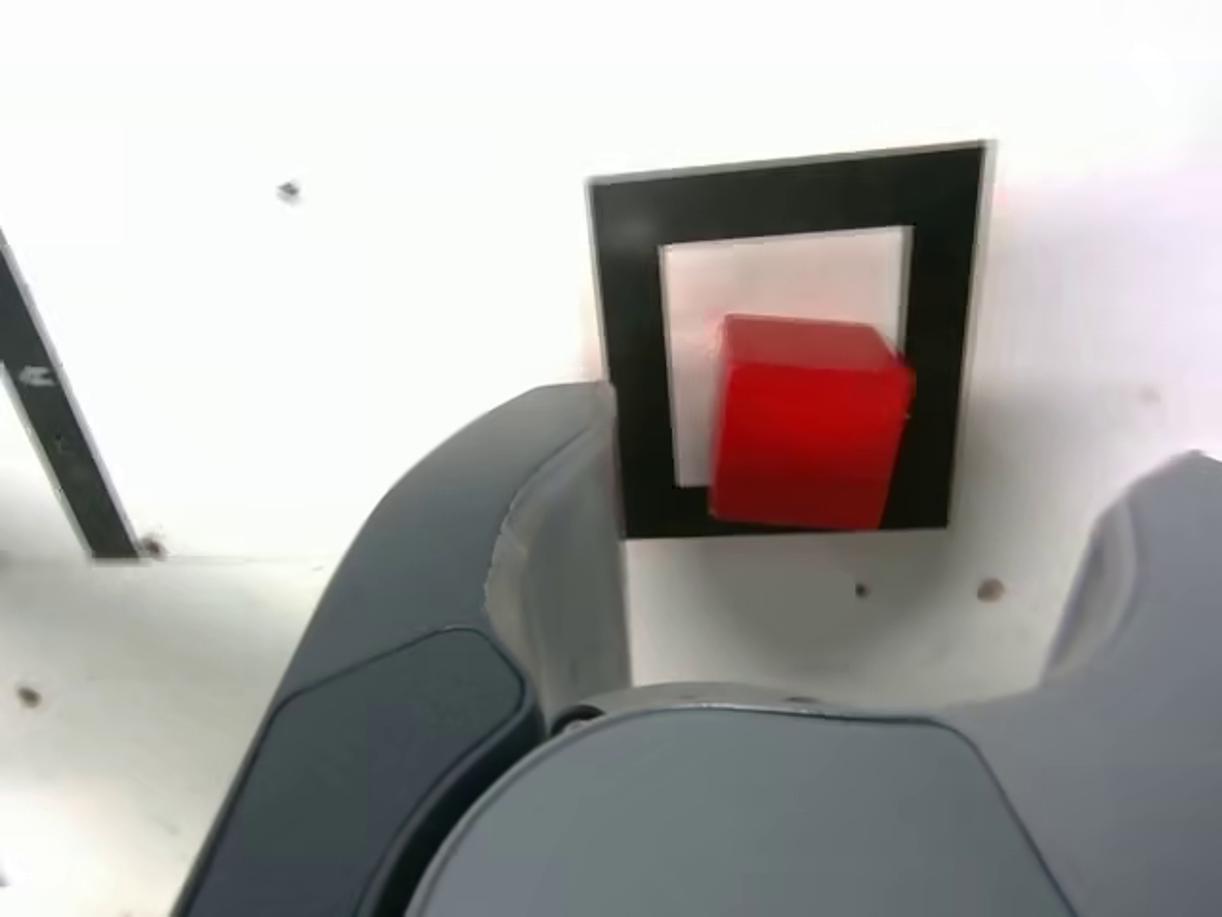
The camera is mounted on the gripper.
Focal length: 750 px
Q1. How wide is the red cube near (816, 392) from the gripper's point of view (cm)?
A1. Around 4.2 cm

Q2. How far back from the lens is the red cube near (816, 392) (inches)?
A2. Around 6.6 in

